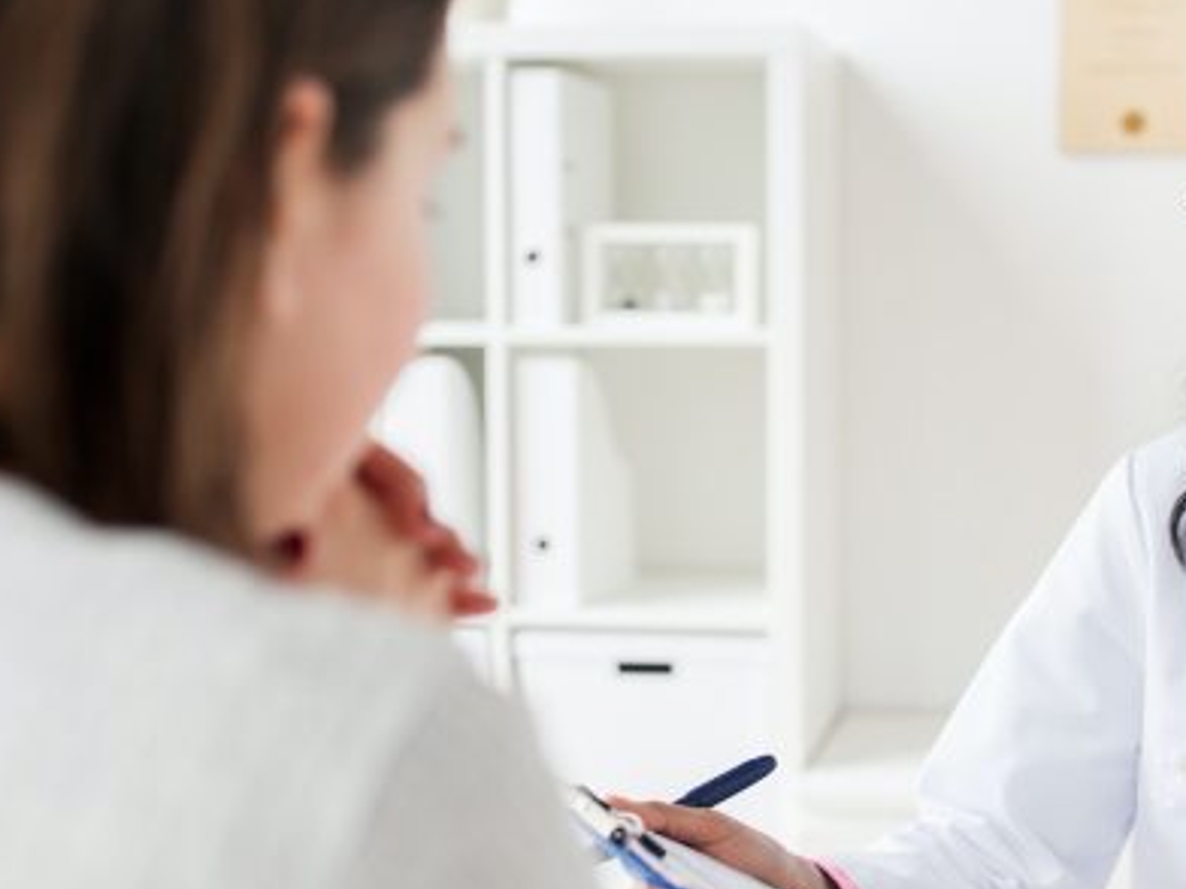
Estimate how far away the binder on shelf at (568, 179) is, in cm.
273.8
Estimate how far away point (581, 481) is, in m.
2.77
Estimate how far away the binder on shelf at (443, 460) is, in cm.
276.4
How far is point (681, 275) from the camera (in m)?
2.87
